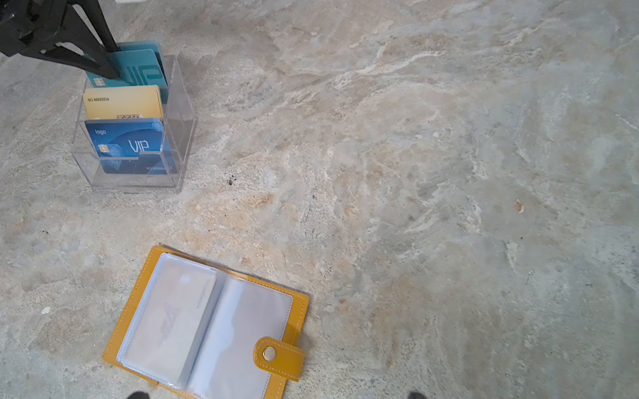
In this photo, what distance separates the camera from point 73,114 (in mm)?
388

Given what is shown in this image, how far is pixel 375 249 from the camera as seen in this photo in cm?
29.6

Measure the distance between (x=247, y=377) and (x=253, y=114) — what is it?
0.847 feet

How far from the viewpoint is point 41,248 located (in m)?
0.305

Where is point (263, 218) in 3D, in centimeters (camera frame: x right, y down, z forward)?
(-5.8, 1.9, 31.3)

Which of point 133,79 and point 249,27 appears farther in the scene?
point 249,27

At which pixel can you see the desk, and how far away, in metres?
[473,165], 0.331 metres

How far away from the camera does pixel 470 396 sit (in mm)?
245

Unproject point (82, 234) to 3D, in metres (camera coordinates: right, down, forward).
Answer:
(-0.255, 0.034, 0.311)

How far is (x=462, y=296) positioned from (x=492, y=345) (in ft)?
0.124

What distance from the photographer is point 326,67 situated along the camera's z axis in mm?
397

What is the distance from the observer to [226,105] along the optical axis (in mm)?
379

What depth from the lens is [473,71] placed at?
15.02 inches

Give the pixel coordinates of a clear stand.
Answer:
[182, 116]

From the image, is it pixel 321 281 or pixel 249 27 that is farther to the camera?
pixel 249 27

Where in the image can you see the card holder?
(239, 339)

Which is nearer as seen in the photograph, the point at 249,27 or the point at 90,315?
the point at 90,315

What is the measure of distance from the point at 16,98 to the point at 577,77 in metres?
0.676

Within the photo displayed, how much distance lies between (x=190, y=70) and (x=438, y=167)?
316 millimetres

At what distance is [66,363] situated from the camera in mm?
254
